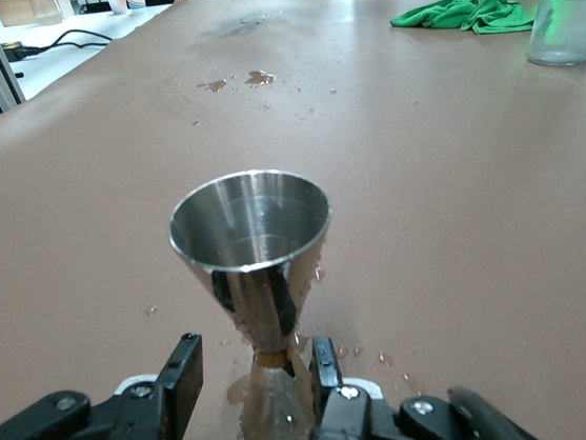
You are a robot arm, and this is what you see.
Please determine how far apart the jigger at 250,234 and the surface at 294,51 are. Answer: Looks like 67.2 cm.
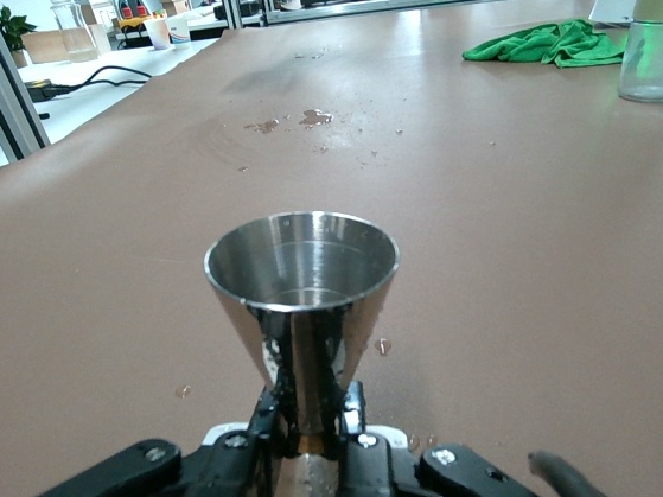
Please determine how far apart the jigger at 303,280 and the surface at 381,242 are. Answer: Looks like 2.8 cm.
